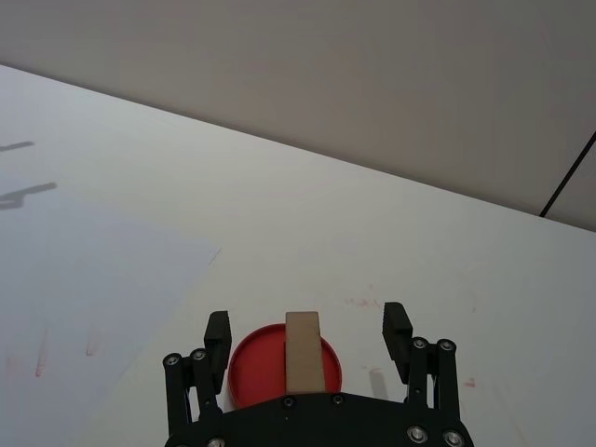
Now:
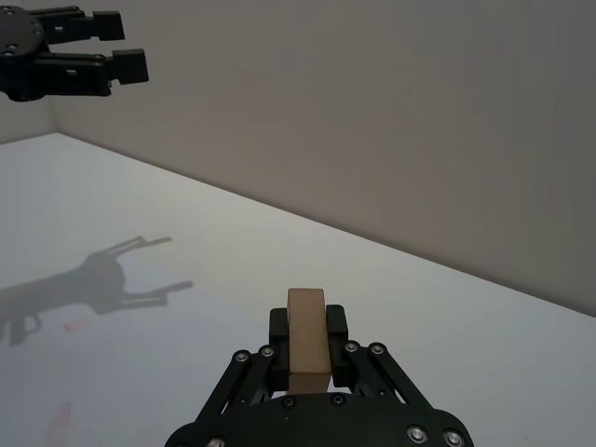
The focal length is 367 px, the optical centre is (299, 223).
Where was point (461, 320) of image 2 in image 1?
[342, 199]
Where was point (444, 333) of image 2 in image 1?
[324, 211]
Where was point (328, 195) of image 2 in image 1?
[215, 89]
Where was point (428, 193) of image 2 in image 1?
[312, 77]
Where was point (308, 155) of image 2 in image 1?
[188, 43]
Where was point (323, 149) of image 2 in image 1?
[202, 35]
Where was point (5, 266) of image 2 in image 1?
out of view
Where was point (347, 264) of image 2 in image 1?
[235, 156]
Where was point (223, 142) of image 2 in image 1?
[93, 34]
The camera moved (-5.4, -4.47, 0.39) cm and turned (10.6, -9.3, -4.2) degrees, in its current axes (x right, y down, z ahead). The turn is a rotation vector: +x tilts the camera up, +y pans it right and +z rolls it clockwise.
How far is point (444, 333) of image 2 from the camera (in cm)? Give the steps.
In image 1: (324, 211)
Lens distortion: small
Corrected for the turn = (324, 211) rotated by (-10.6, 9.3, 4.2) degrees = (384, 284)
Disparity in x = 384 - 444 = -60 px
Pixels from centre = 384 - 299 = 85 px
Depth = (focal length × move right - pixels from centre × move ahead) / disparity = (367 × (-5.4) - 85 × 0.39) / (-60) = (-1981.8 - 33.15) / (-60) = -2014.95 / (-60) = 33.6 cm
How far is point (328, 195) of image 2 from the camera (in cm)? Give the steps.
In image 1: (215, 89)
Lens distortion: small
Corrected for the turn = (215, 89) rotated by (-10.6, 9.3, 4.2) degrees = (285, 161)
Disparity in x = 285 - 328 = -43 px
Pixels from centre = 285 - 299 = -14 px
Depth = (focal length × move right - pixels from centre × move ahead) / disparity = (367 × (-5.4) - (-14) × 0.39) / (-43) = (-1981.8 - (-5.46)) / (-43) = -1976.34 / (-43) = 46.0 cm
